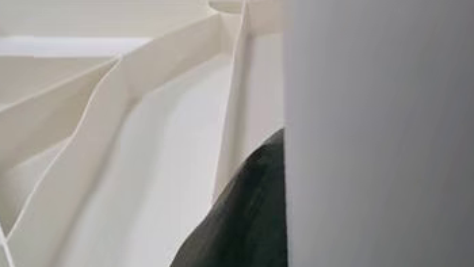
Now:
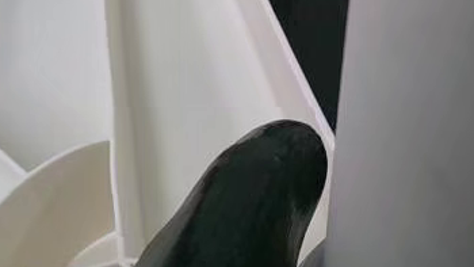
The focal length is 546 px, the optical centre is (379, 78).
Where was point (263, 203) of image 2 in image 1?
on the gripper
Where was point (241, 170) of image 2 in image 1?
on the gripper
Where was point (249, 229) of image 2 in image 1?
on the gripper
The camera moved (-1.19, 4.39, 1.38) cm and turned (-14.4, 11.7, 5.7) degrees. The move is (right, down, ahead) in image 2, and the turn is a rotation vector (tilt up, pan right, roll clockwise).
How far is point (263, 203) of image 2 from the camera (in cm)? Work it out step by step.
Match in image 1: it moves with the camera, so can't triangulate
Depth ≈ 6.7 cm
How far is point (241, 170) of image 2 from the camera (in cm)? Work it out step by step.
Match in image 1: it moves with the camera, so can't triangulate
Depth ≈ 7.0 cm
